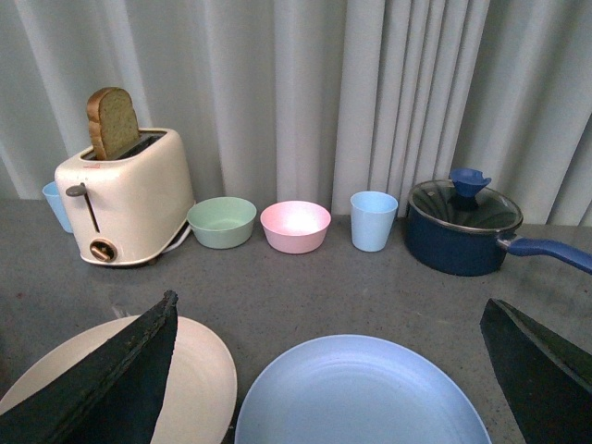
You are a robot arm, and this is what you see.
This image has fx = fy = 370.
The picture puts pixel x=561, y=136 at a depth of 62 cm.
The estimated distance from pixel x=351, y=47 to pixel x=261, y=48 is 15 cm.
Pixel x=343, y=245 lies at roughly 64 cm from the camera.
Pixel x=561, y=136 lies at a distance from pixel x=516, y=72 of about 14 cm.
